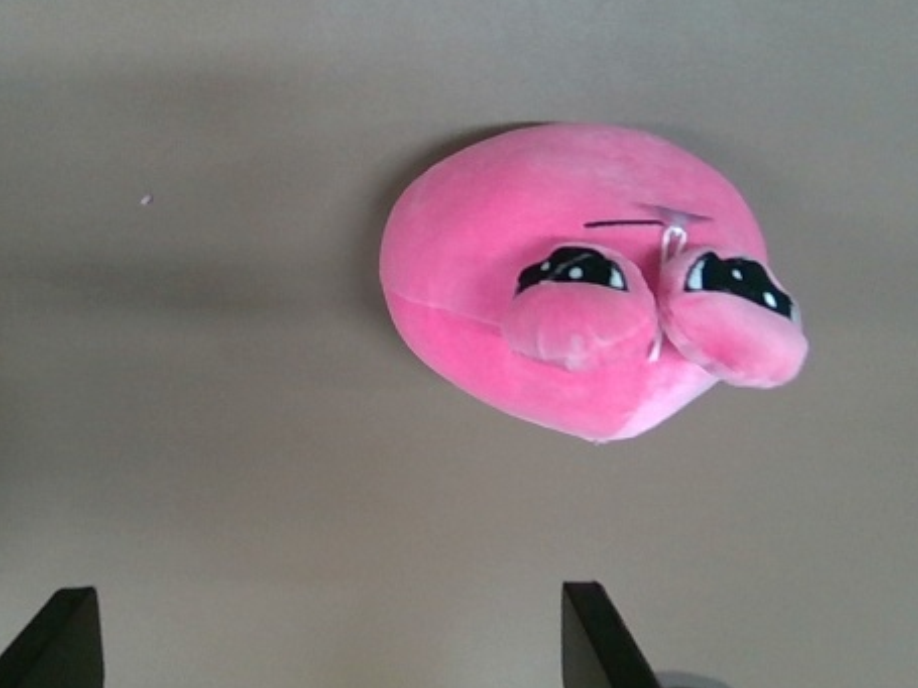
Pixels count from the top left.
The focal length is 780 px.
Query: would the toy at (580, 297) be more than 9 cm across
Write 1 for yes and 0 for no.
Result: 1
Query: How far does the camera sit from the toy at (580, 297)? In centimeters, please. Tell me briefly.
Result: 27.7 cm or so.
